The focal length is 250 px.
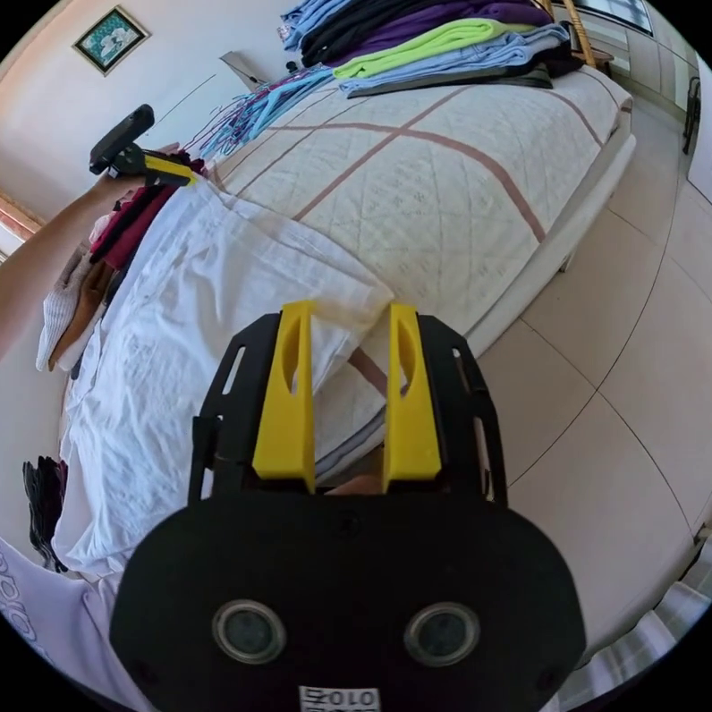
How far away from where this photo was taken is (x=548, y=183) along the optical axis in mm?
160

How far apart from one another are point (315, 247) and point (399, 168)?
0.357 feet

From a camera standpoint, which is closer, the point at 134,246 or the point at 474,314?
the point at 474,314

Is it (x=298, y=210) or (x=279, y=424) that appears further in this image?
(x=298, y=210)

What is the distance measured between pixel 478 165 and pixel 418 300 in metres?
0.136

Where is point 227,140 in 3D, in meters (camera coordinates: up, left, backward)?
(0.727, 0.443, -0.589)

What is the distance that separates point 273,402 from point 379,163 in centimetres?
24.0

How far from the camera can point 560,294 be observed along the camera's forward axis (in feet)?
2.098

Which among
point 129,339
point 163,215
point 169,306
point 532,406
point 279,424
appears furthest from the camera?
point 532,406

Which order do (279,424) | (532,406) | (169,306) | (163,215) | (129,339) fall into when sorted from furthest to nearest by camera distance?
(532,406) > (163,215) > (129,339) > (169,306) > (279,424)

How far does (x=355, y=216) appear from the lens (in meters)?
0.189

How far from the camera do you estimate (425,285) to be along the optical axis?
0.182m

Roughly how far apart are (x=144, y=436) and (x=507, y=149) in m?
0.475

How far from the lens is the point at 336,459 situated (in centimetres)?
23.8

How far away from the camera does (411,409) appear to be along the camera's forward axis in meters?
0.076

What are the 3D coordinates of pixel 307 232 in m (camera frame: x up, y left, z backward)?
(0.108, 0.043, -0.200)

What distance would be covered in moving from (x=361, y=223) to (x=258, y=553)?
0.208 metres

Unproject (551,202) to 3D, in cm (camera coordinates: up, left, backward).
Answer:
(14.2, -18.9, -16.7)

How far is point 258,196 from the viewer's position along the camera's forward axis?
27.7 centimetres

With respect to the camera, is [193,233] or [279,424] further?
[193,233]

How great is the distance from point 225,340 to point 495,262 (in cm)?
24.2

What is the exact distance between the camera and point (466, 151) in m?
0.165

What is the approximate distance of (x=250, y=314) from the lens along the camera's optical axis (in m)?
0.199
